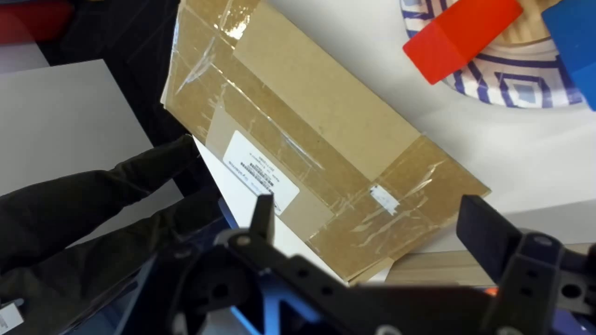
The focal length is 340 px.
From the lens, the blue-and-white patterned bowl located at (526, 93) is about 7.7 in away.
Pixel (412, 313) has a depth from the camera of 3.3 in.
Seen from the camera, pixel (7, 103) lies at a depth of 49.0 in.
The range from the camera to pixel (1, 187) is 45.6 in.
